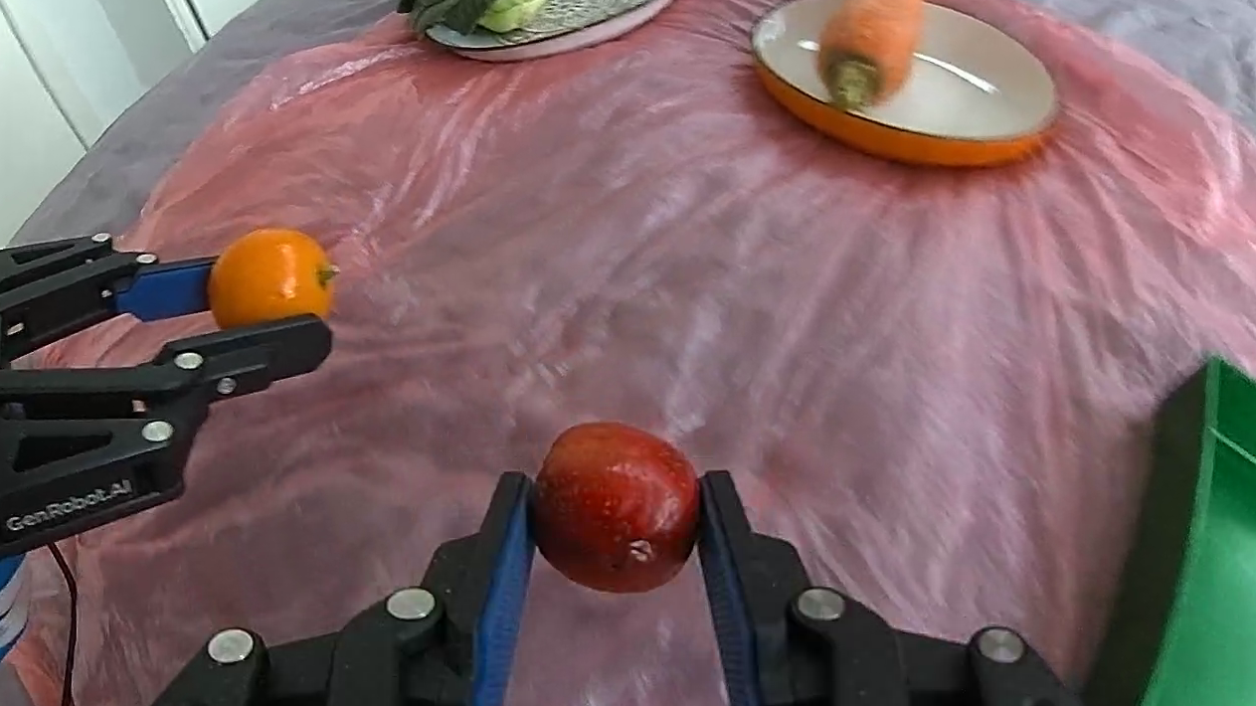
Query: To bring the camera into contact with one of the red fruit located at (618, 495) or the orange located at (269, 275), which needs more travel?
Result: the orange
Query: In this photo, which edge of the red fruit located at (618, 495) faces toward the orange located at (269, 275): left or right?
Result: left
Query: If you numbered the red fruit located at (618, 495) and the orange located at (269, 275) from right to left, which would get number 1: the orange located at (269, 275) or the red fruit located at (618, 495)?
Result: the red fruit
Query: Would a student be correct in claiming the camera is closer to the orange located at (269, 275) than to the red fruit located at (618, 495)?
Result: no
